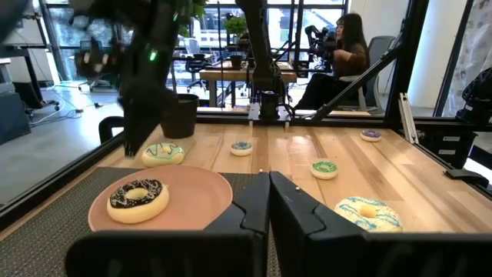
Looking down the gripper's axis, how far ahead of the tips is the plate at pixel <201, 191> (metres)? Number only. 0.255
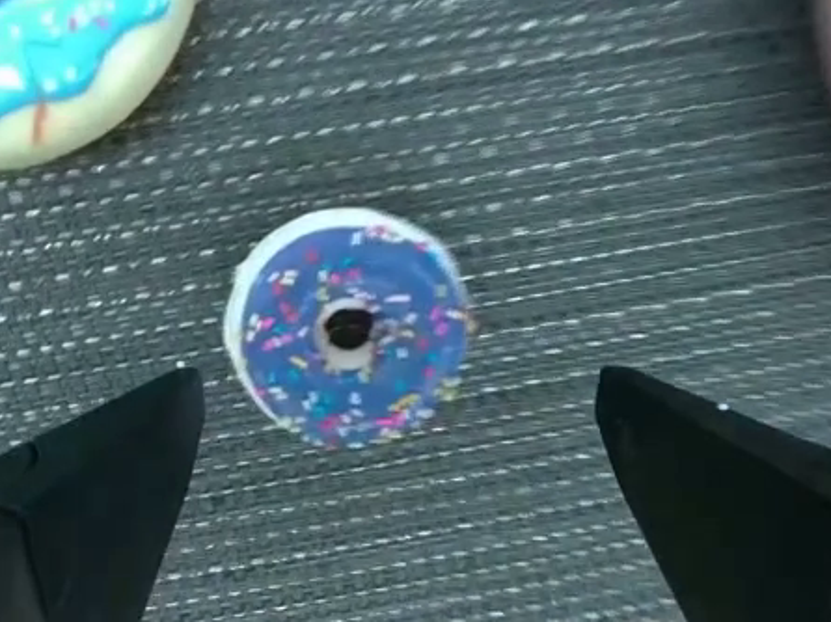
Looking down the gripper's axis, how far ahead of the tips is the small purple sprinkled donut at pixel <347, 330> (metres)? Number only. 0.013
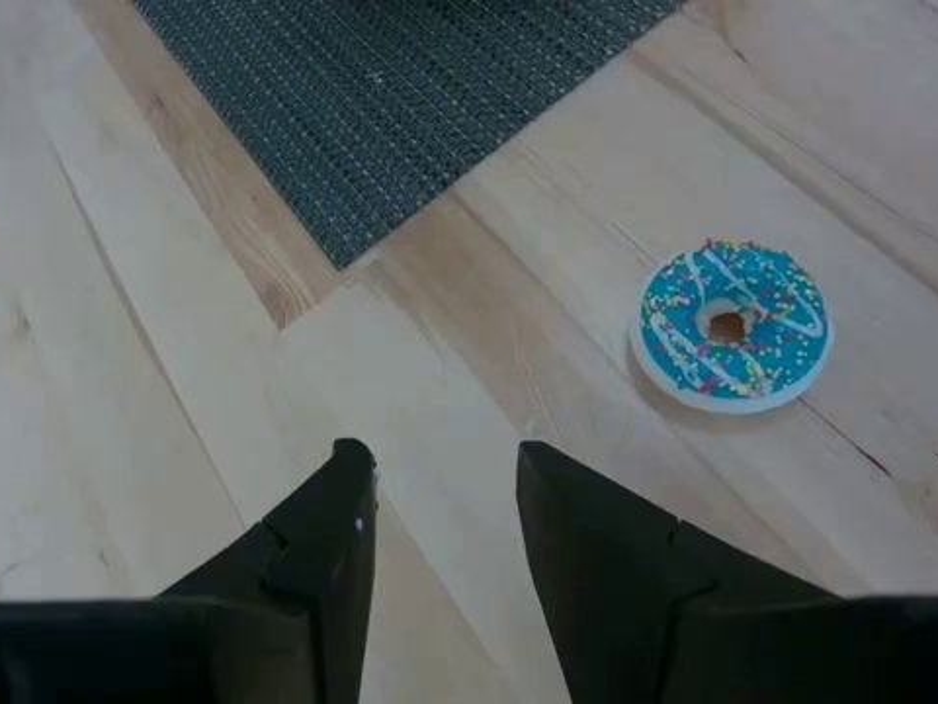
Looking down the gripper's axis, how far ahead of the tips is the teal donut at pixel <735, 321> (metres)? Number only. 0.070
